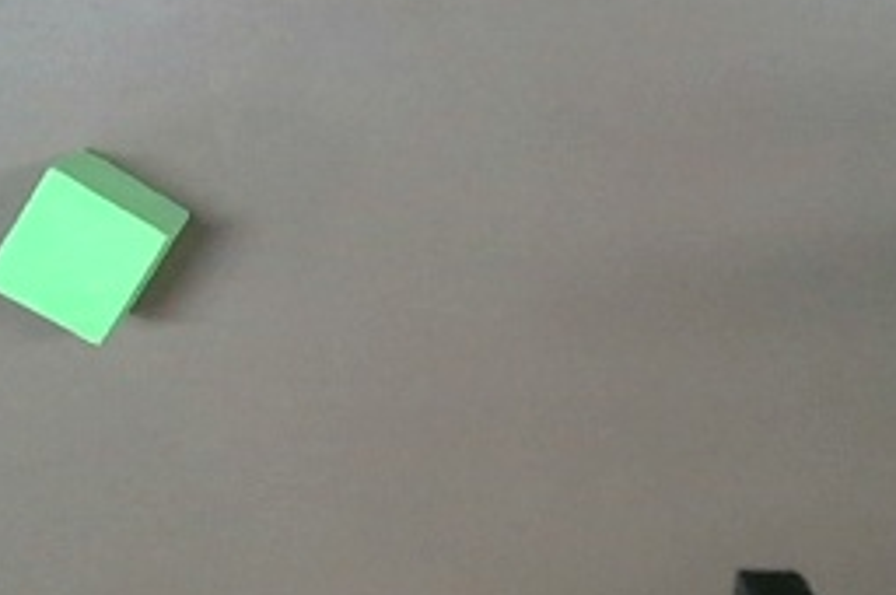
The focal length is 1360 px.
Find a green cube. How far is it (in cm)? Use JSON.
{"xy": [85, 250], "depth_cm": 58.9}
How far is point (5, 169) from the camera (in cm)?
64.4
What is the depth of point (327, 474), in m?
0.66
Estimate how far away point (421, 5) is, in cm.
63.6
